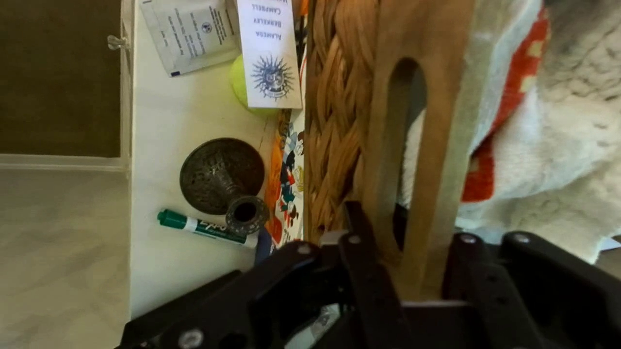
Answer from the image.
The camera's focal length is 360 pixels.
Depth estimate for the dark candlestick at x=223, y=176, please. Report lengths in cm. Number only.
37.1
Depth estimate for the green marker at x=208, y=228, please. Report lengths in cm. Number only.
40.0
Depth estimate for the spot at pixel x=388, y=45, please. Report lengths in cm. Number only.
11.7
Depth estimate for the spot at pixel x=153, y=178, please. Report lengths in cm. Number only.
36.4
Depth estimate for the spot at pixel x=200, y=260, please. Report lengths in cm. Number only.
42.9
